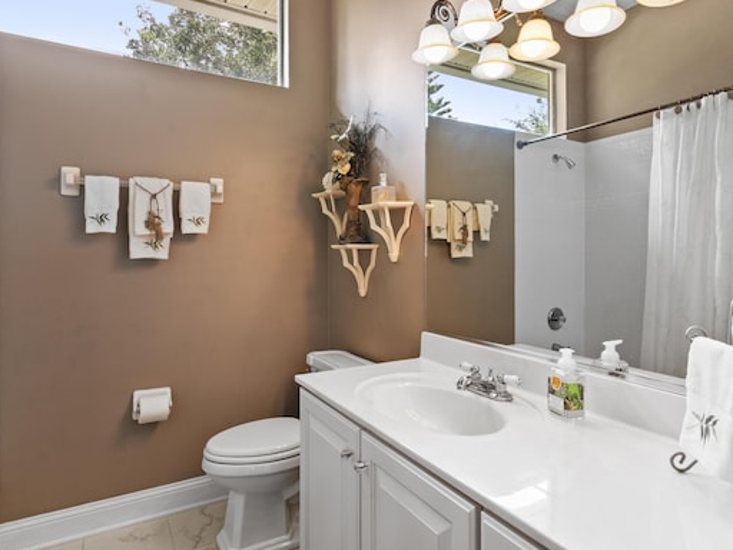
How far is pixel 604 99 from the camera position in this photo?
1323 millimetres

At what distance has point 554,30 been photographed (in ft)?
4.78

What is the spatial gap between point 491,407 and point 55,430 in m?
1.91

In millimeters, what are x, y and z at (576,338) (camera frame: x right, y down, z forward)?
(629, 191, 1403)

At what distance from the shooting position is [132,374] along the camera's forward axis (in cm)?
224

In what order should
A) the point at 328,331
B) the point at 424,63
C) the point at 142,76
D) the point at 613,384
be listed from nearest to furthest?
the point at 613,384
the point at 424,63
the point at 142,76
the point at 328,331

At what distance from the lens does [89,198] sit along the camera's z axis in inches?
82.2

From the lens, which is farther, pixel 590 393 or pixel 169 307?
pixel 169 307

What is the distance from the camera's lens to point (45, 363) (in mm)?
2077

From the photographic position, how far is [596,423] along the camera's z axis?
120 cm

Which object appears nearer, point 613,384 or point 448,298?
point 613,384

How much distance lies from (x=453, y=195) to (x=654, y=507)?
1321mm

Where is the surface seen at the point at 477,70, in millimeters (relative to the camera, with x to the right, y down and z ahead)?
(414, -759, 1759)

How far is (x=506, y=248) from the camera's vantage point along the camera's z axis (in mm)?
1690

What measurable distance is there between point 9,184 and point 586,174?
222 cm

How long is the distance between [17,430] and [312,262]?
1.54 metres

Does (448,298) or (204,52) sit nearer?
(448,298)

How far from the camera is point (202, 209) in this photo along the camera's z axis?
7.54 feet

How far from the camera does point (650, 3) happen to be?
1201 mm

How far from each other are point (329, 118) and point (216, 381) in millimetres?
1576

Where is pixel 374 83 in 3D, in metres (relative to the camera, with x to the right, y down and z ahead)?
(0.04, -0.93, 2.32)

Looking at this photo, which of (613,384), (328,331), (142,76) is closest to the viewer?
(613,384)

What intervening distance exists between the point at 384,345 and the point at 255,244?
0.87 m
